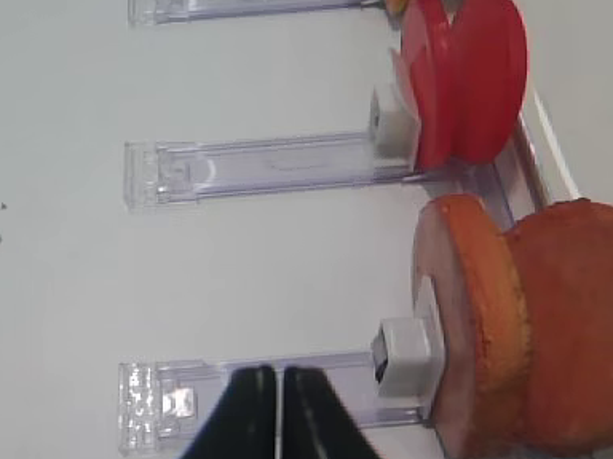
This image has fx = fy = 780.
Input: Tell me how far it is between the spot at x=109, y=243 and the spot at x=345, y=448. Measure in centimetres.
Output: 30.7
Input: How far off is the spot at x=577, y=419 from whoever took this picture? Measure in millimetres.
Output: 278
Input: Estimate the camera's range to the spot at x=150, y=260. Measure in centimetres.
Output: 37.5
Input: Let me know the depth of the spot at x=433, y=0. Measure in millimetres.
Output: 361
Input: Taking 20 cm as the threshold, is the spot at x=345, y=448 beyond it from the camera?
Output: No
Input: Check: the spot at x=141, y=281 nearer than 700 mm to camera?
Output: Yes
